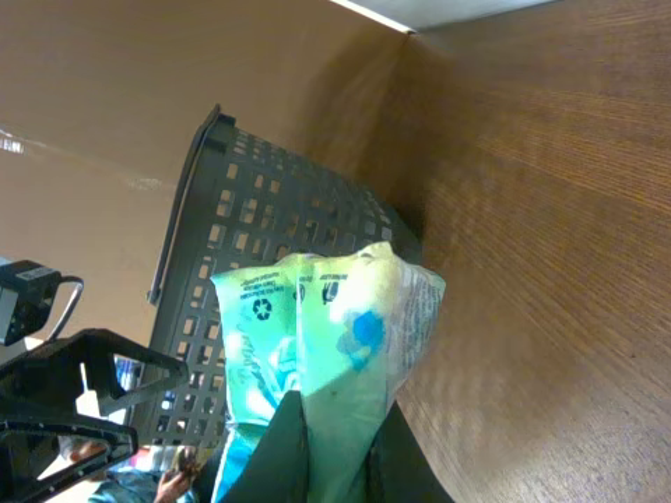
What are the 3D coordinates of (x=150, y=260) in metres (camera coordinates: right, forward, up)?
(-0.348, 0.852, -0.017)

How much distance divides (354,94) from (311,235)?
17.39 inches

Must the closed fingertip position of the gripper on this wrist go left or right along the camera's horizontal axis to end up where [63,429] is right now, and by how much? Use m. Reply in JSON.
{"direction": "left", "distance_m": 0.144}

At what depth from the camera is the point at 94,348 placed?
34.2 cm

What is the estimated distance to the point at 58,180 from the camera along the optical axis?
2.548 ft

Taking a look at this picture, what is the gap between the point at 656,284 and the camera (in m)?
0.255

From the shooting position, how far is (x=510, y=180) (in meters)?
0.413

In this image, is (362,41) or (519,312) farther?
(362,41)

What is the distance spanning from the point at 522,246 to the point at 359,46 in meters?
0.573

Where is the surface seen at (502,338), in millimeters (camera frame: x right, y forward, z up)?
(135, 366, -71)

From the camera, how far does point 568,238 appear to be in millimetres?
328

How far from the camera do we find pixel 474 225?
45.2 cm

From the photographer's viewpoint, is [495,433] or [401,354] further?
[495,433]

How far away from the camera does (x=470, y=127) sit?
1.685 ft

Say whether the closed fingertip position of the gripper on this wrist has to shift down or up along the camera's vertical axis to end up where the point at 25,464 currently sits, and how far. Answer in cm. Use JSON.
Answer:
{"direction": "down", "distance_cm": 8.2}

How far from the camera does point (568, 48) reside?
0.385 metres

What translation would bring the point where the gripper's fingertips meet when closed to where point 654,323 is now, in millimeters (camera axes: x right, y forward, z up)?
(178, 155, -6)

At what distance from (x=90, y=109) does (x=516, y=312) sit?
733 millimetres

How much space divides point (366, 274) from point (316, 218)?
413mm

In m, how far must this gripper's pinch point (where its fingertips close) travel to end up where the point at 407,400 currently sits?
0.415

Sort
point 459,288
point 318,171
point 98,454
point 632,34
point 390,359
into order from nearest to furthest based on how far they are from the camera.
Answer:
1. point 390,359
2. point 98,454
3. point 632,34
4. point 459,288
5. point 318,171

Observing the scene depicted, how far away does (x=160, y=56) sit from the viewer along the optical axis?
74.2 cm

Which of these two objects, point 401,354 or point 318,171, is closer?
point 401,354

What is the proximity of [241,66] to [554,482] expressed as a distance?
737mm

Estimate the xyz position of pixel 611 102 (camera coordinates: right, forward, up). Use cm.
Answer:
(19.9, 32.3, 10.7)

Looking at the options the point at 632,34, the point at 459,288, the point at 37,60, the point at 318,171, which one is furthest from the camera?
the point at 37,60

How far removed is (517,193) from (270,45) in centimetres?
55.0
